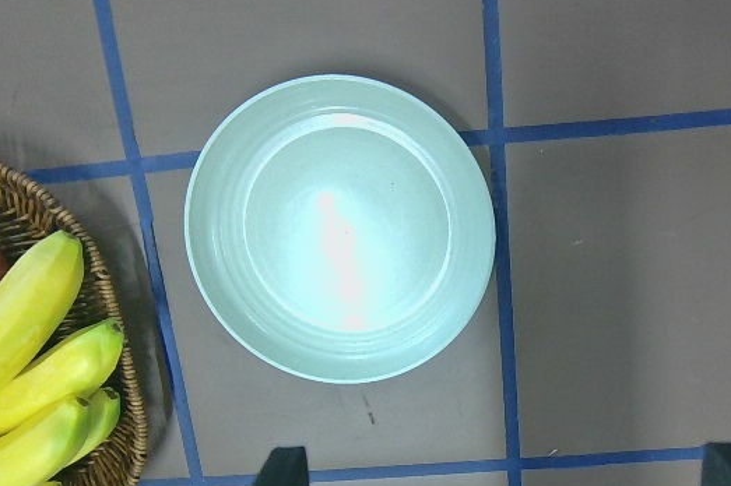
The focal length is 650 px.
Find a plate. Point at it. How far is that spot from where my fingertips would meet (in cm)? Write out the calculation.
Where the fingertips would meet: at (504, 459), depth ≈ 15.9 cm
Plate: at (341, 226), depth ≈ 42.7 cm
Ahead = object depth - fingertip depth = 42.7 - 15.9 = 26.8 cm
Right of the fingertips ≈ -8.7 cm
Down from the fingertips ≈ -8.7 cm
Total distance = √(ahead² + right² + down²) = √(26.8² + (-8.7)² + (-8.7)²) = 29.5 cm
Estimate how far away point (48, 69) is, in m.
0.41
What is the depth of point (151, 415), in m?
0.47
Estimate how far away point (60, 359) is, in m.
0.39
